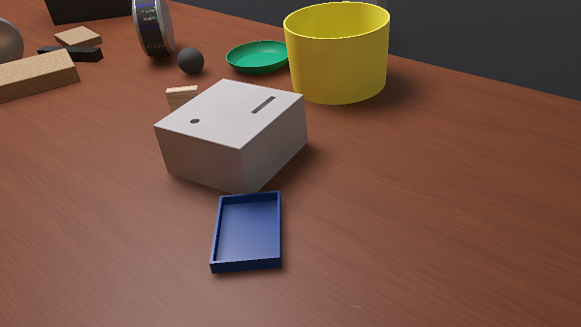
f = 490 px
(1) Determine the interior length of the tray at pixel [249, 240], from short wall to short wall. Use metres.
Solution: 0.07
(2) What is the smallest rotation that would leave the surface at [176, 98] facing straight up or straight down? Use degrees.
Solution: 90
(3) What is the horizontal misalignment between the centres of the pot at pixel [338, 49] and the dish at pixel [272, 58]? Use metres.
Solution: 0.12
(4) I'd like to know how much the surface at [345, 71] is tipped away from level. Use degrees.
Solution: 87
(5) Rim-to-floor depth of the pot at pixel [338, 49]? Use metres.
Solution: 0.07
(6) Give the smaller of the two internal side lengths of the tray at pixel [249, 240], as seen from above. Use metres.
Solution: 0.05
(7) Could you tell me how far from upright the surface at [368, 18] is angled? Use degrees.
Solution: 2
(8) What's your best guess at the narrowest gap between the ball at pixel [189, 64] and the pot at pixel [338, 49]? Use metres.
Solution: 0.12
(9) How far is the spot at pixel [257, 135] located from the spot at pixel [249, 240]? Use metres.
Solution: 0.09
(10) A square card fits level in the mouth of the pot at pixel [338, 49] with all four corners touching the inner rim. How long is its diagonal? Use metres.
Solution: 0.11
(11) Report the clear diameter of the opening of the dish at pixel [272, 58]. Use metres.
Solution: 0.08
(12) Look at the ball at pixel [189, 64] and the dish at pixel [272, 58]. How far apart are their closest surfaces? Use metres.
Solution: 0.03
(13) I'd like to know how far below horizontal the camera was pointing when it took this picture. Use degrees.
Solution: 34
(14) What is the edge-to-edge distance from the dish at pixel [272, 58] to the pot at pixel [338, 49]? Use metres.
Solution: 0.02
